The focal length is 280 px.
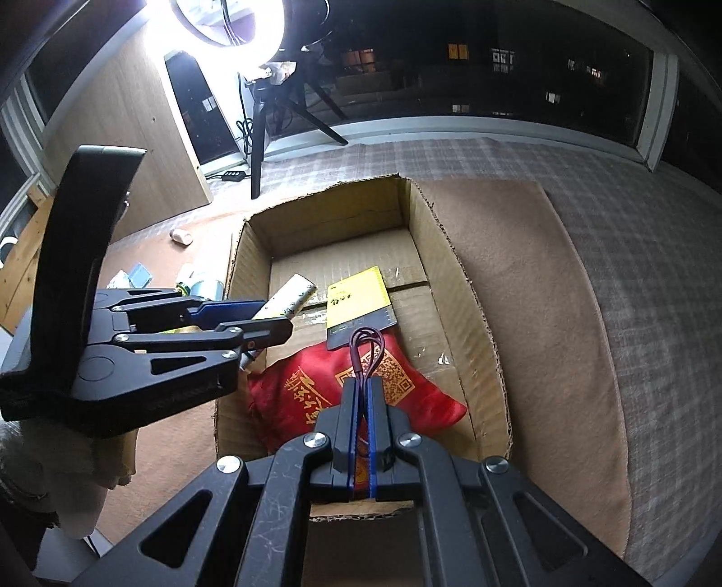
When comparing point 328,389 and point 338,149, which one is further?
point 338,149

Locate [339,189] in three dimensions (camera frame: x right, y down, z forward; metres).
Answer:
(-0.022, -0.119, 0.249)

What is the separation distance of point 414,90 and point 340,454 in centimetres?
54.7

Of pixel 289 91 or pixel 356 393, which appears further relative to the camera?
pixel 289 91

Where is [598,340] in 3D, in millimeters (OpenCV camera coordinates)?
(214, 24, 185)

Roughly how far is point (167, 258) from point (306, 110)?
13.22 inches

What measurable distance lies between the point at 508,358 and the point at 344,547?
19.4cm

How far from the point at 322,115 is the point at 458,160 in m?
0.276

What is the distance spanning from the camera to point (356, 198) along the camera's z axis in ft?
0.848

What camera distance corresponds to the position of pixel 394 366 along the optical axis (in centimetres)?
16.0

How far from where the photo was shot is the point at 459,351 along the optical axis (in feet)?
0.628

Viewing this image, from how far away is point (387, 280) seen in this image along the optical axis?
252mm

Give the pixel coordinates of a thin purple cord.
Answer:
(366, 346)

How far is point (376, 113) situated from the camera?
0.425 metres

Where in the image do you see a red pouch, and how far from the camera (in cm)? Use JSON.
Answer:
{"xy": [316, 398], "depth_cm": 15.6}

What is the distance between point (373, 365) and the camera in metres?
0.131

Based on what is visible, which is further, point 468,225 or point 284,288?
point 468,225

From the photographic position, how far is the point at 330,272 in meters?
0.272

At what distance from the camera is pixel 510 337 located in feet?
0.682
